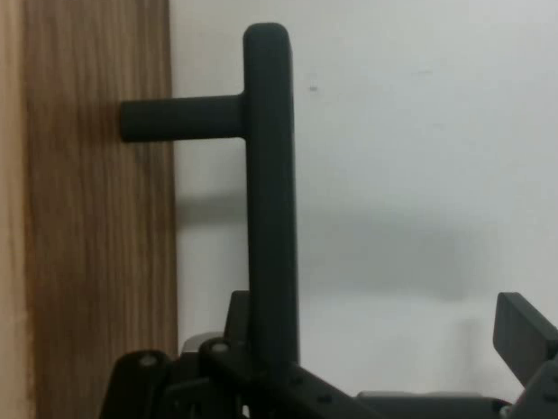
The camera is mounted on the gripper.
[INFO] camera range to the spot at (x=316, y=344): 23.9 centimeters
[INFO] depth of the spot at (x=478, y=27): 22.5 centimeters
[INFO] the spot at (x=384, y=34) distance from lens: 23.1 centimeters
